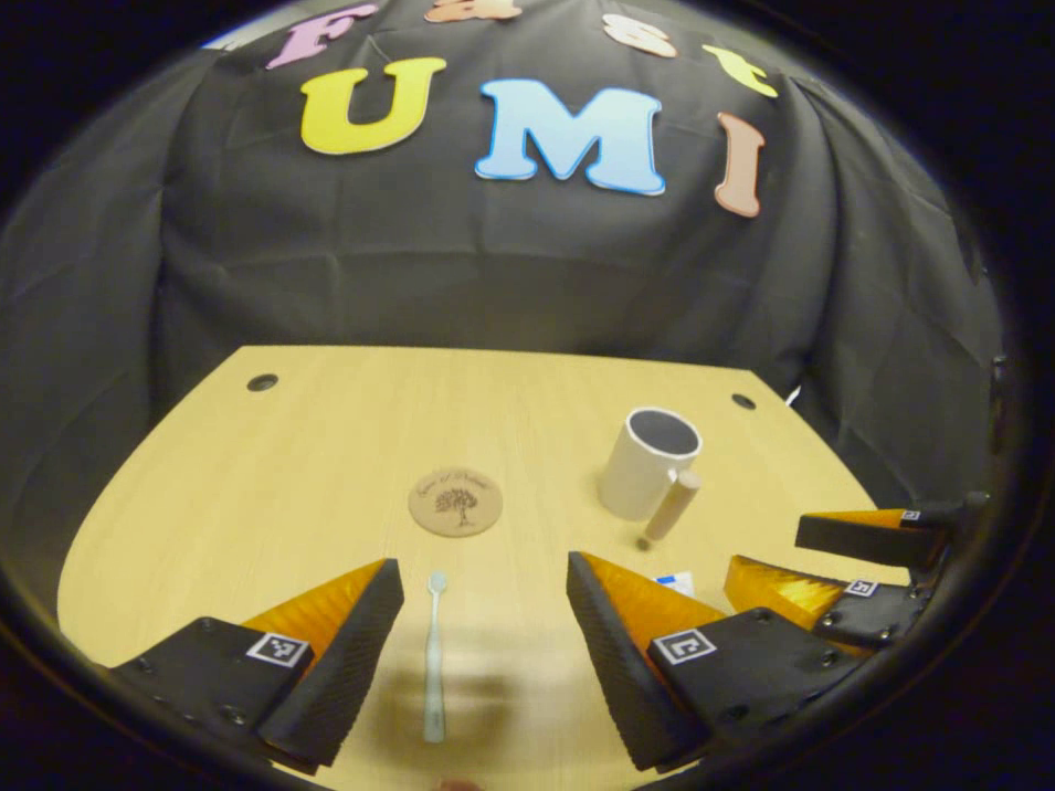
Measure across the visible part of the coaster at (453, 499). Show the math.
Actual span ≈ 9.4 cm
Edge pixels: (408, 502), (502, 502)
Span in the image = 502 - 408 = 94 px
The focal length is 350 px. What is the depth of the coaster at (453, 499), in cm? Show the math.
Depth = focal length × actual span / span in the image = 350 × 9.4 / 94 = 35.0 cm
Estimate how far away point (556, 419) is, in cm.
49.3
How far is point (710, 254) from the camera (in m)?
0.574
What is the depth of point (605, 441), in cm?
45.5
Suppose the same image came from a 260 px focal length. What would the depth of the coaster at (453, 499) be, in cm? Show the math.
Depth = focal length × actual span / span in the image = 260 × 9.4 / 94 = 26.0 cm
